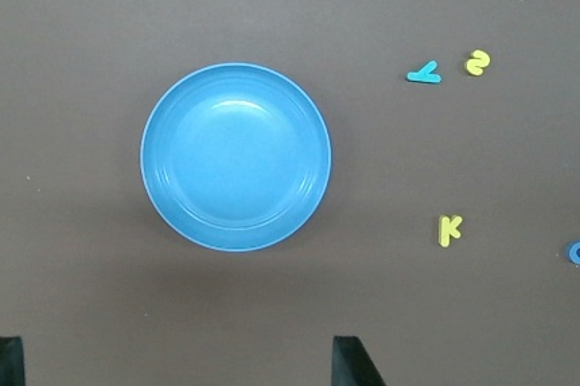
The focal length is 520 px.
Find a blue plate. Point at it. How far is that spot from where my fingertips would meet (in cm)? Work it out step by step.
Where the fingertips would meet: at (180, 348), depth ~ 16.4 cm
Blue plate: at (237, 145), depth ~ 55.7 cm
Ahead = object depth - fingertip depth = 55.7 - 16.4 = 39.3 cm
Right of the fingertips ~ 3.7 cm
Down from the fingertips ~ -6.8 cm
Straight-line distance = sqrt(ahead**2 + right**2 + down**2) = sqrt(39.3**2 + 3.7**2 + (-6.8)**2) = 40.1 cm
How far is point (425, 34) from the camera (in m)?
0.543
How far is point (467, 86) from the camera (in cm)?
54.7
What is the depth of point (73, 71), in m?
0.563
